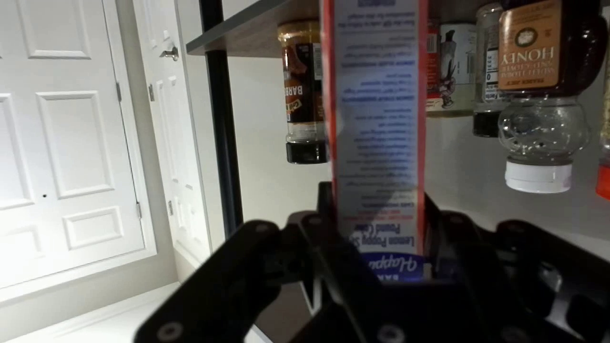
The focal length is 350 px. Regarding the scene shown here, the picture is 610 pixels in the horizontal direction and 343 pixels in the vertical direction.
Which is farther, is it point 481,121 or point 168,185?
point 168,185

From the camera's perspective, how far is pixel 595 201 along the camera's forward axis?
0.466m

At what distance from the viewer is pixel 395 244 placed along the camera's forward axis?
0.142 m

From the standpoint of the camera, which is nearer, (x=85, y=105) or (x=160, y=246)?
(x=85, y=105)

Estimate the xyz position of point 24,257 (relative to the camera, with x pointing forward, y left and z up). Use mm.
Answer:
(1936, 1563, -472)

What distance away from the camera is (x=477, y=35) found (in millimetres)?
323

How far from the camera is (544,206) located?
1.697ft

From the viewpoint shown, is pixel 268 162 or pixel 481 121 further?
pixel 268 162

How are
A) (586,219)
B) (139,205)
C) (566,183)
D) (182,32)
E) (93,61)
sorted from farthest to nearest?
1. (139,205)
2. (93,61)
3. (182,32)
4. (586,219)
5. (566,183)

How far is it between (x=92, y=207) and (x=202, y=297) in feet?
7.856

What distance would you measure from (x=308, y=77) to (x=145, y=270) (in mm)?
2378

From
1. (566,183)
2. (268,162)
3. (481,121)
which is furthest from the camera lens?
(268,162)

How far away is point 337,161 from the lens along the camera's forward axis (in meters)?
0.138

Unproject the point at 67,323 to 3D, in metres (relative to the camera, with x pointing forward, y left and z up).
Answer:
(2.073, 1.419, -0.898)

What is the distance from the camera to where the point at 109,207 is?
85.28 inches

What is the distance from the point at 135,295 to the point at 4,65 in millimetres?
1518

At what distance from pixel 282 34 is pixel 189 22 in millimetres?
1342

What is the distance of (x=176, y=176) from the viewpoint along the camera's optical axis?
6.686 ft

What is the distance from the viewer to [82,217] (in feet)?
6.838

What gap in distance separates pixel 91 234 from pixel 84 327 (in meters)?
0.542

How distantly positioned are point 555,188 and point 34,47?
2387mm

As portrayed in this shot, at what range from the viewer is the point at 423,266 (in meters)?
0.143

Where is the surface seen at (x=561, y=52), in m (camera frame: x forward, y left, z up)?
(0.209, -0.152, 0.072)
